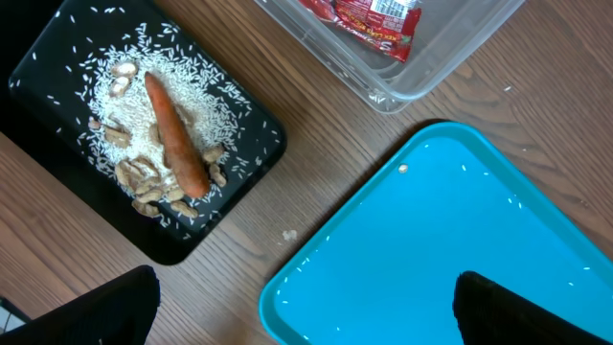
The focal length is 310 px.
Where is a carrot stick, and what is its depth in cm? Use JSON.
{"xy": [184, 158], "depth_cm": 30.0}
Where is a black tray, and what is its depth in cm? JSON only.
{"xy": [41, 78], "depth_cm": 31.6}
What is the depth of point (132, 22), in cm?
30.1
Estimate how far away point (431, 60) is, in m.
0.296
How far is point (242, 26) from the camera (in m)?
0.301
